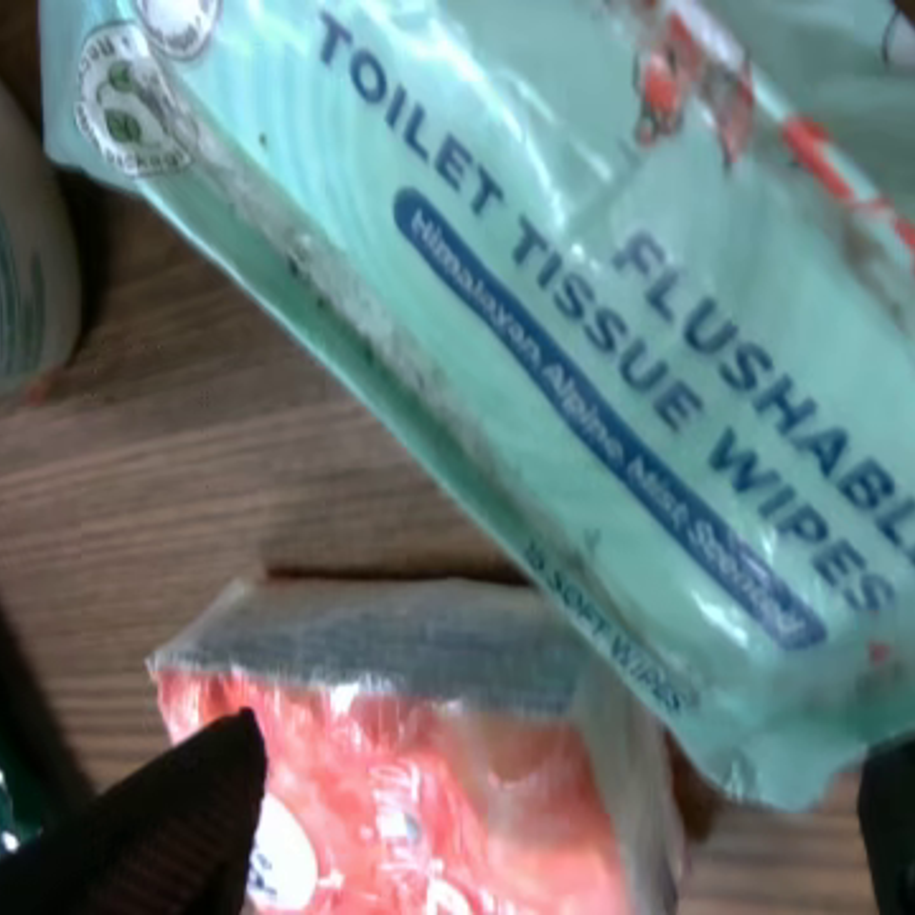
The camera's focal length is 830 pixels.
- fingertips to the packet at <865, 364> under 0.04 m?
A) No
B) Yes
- A
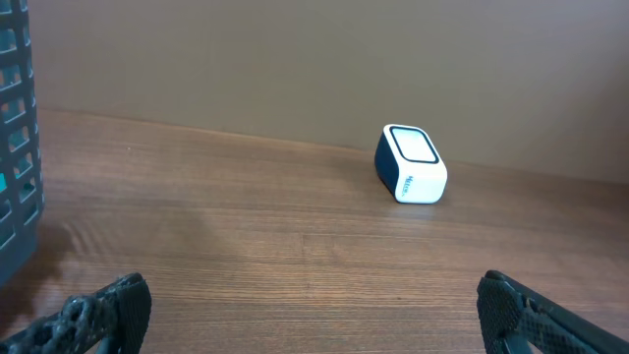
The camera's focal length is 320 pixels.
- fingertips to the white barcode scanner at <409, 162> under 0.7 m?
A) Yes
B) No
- A
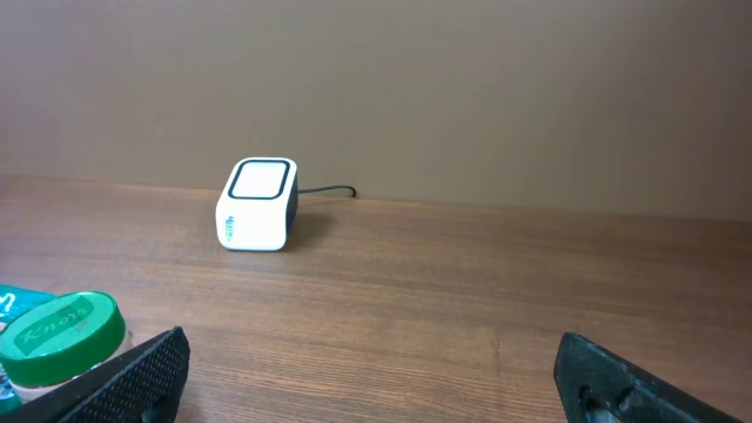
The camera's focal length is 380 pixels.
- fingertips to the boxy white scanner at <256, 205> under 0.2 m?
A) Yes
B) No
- B
